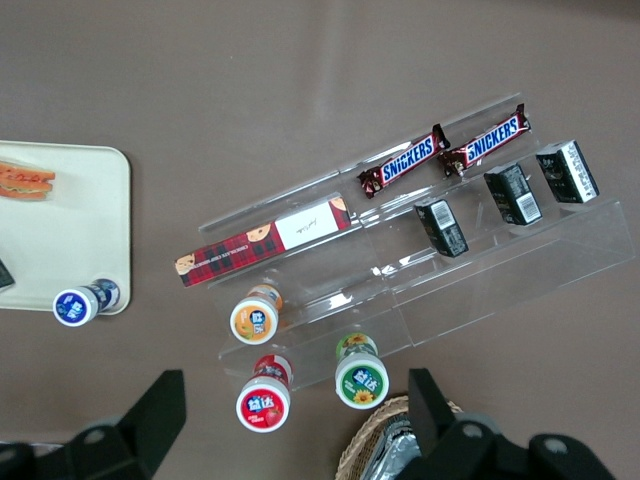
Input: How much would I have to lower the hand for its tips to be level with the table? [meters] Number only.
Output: 0.453
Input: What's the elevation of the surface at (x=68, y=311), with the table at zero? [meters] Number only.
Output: 0.085
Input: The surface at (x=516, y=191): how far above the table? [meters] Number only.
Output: 0.140
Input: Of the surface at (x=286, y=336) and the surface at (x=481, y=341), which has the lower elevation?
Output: surface at (x=481, y=341)
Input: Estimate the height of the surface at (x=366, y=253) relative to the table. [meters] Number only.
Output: 0.000
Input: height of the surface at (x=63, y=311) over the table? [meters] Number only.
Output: 0.085
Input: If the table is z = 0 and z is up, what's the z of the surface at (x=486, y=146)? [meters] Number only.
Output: 0.046
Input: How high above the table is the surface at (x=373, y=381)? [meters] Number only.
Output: 0.228
